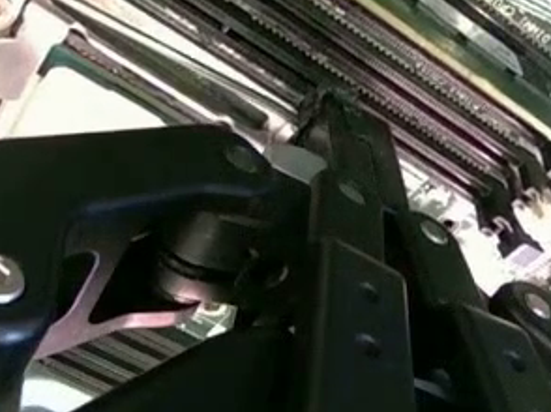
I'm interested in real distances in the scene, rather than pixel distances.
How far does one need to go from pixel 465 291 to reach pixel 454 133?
0.056 metres

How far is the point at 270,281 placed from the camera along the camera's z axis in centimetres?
10.9

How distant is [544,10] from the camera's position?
0.482ft

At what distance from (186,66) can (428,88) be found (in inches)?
2.05

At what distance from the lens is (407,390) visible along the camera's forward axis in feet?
0.266

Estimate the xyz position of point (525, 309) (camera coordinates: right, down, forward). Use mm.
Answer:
(39, 16, 116)

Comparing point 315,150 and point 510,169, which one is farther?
point 510,169

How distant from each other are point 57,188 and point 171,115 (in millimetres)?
75

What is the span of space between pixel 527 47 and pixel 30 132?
10.8 cm

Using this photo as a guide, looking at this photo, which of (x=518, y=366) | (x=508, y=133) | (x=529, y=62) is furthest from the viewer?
(x=508, y=133)

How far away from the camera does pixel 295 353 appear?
0.277 feet

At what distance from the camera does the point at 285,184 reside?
0.123 m

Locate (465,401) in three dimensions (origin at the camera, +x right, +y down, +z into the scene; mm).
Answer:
(23, 24, 90)

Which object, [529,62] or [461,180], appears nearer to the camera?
[529,62]

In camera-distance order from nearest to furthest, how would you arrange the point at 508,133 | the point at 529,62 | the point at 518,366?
1. the point at 518,366
2. the point at 529,62
3. the point at 508,133

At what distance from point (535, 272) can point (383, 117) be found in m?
0.064

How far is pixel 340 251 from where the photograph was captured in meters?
0.099

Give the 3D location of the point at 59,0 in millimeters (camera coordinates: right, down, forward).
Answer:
(-44, -42, 150)

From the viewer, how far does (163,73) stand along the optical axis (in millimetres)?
160

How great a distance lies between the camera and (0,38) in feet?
0.512

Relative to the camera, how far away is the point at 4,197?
0.086 meters
